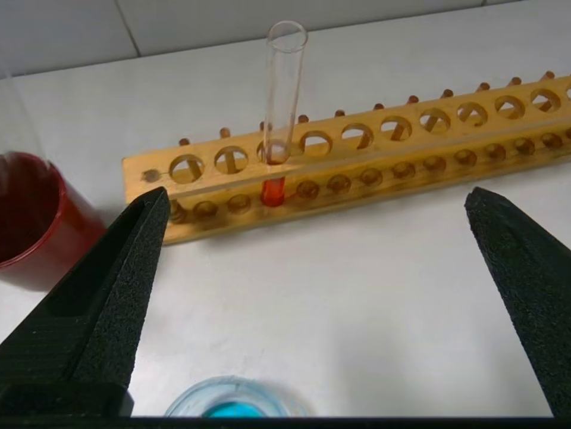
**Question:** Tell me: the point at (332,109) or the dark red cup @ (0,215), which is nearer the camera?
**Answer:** the dark red cup @ (0,215)

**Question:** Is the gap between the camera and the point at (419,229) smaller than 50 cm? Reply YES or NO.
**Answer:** YES

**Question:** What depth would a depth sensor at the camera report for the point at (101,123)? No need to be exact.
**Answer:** 38 cm

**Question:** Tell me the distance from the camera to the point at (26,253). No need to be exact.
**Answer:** 23 cm

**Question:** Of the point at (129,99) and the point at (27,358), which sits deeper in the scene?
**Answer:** the point at (129,99)

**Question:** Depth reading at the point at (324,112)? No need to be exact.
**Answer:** 39 cm

